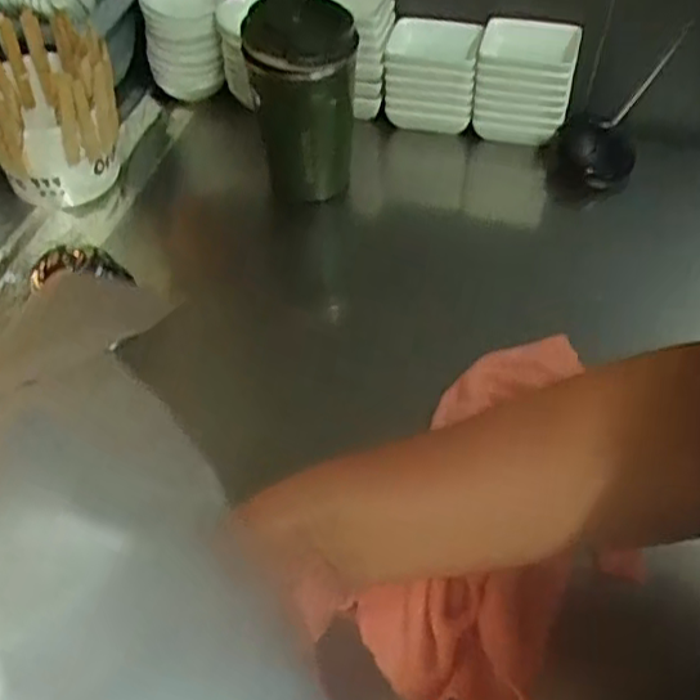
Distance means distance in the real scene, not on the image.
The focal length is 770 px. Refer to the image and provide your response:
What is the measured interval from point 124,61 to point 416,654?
1.964ft

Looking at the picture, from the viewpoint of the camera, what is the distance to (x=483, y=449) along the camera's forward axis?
0.340 meters

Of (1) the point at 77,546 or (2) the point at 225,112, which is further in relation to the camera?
(2) the point at 225,112

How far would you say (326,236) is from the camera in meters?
0.720

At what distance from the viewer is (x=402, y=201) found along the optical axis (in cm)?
78.3

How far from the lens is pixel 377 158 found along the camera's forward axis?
758 millimetres

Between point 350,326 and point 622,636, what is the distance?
1.332ft

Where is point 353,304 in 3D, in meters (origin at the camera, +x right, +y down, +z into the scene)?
(0.003, -0.046, 0.789)

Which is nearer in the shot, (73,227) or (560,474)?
(560,474)

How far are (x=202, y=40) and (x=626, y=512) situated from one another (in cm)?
57.5

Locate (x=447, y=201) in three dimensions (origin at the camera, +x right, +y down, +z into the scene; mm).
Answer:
(96, -146, 766)

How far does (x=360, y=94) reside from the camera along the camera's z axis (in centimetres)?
70.2

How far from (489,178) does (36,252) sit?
0.408m

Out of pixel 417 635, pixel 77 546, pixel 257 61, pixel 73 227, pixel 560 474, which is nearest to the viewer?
pixel 77 546

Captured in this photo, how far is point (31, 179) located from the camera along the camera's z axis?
62.9 centimetres

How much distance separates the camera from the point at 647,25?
68.6cm

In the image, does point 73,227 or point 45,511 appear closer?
point 45,511

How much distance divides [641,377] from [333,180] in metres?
0.393

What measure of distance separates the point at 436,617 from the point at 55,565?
0.977 feet

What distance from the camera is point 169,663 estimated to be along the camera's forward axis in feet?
0.533

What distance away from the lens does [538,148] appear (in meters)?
0.692

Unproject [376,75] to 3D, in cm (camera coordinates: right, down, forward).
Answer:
(2.3, -24.2, 69.2)

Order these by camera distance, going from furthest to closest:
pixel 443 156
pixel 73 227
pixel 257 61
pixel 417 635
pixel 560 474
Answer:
pixel 443 156
pixel 73 227
pixel 257 61
pixel 417 635
pixel 560 474
